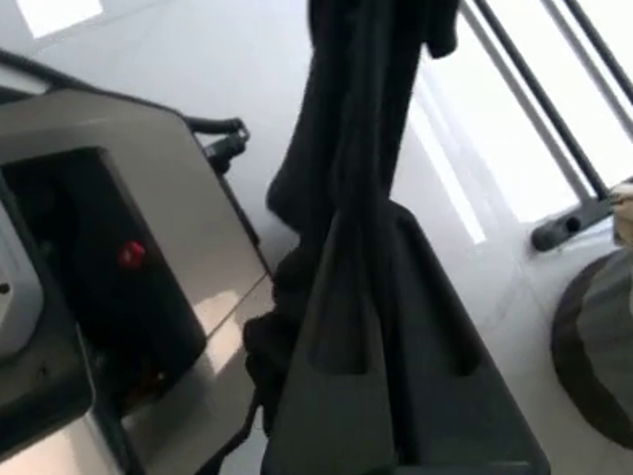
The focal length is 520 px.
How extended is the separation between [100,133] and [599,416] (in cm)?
74.3

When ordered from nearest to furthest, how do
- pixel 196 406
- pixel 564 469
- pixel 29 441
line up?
pixel 29 441 → pixel 196 406 → pixel 564 469

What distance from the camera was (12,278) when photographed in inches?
13.94

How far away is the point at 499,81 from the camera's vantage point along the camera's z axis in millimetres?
868

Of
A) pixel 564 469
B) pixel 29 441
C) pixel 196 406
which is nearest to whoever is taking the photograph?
pixel 29 441

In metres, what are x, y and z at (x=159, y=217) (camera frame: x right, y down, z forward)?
(-0.169, -0.022, 0.563)

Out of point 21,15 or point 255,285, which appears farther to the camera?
point 21,15

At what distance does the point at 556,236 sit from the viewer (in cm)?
79.7

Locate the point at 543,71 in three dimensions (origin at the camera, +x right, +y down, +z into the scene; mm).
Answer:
(388, -283, 874)

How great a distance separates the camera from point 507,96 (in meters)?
0.865

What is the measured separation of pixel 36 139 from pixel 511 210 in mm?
680

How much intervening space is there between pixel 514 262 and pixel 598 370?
229 mm

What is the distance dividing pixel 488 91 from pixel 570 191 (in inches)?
8.45

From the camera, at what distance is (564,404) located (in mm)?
799

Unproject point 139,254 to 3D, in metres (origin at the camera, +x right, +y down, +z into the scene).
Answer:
(-0.186, 0.017, 0.554)

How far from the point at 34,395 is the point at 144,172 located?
28.0 centimetres

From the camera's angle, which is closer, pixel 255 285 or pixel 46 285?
pixel 46 285

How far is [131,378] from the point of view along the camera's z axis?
57.7 cm

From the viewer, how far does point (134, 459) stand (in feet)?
1.184

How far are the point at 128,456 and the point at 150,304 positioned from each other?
8.88 inches

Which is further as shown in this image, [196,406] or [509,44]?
[509,44]

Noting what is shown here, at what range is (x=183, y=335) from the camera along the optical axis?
54.5 centimetres

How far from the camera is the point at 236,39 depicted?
85.9cm
